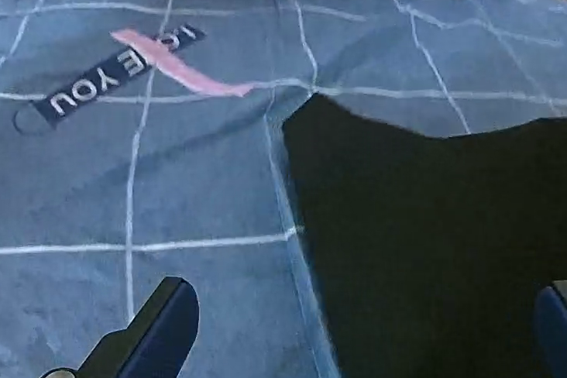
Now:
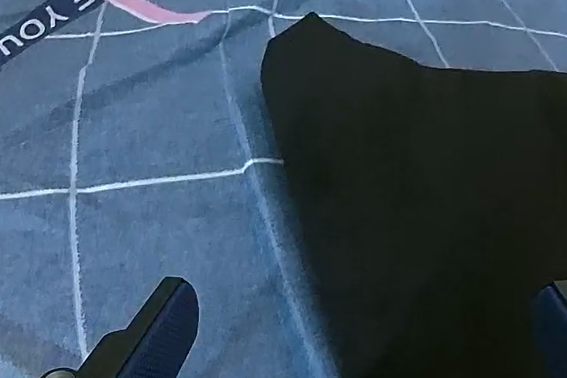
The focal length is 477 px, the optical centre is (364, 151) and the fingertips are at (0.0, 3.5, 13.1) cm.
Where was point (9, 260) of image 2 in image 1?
[68, 306]
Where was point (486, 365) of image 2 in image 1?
out of view
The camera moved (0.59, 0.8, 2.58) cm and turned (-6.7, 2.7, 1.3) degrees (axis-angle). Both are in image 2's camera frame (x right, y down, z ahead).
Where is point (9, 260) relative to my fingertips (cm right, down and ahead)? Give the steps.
Same point in image 1: (68, 306)
Lens distortion: too large to triangulate
Estimated depth ≈ 15.9 cm
Right of the camera ≈ -15.3 cm
Down from the camera ≈ 4.7 cm
Offset = (right, down, depth) - fingertips = (-15.3, 4.7, 15.9) - (0.0, 3.5, 13.1) = (-15.3, 1.2, 2.8) cm
Would closing now pinch that exact spot? no
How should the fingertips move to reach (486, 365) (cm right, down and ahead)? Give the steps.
Same point in image 1: out of view, so can't triangulate
Estimated depth ≈ 18.4 cm
Right of the camera ≈ 5.2 cm
Down from the camera ≈ 9.1 cm
Offset = (right, down, depth) - fingertips = (5.2, 9.1, 18.4) - (0.0, 3.5, 13.1) = (5.2, 5.6, 5.3) cm
Would closing now pinch that exact spot? no
